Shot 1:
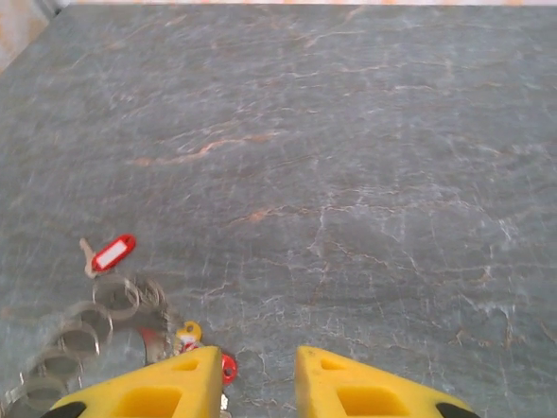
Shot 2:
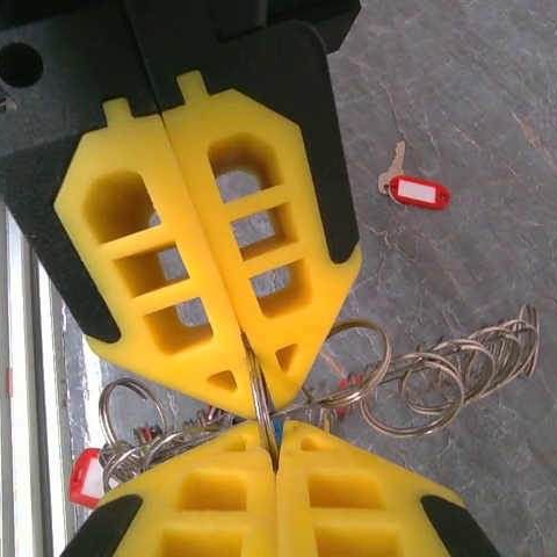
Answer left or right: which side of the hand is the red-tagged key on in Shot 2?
right
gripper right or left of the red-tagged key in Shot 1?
right
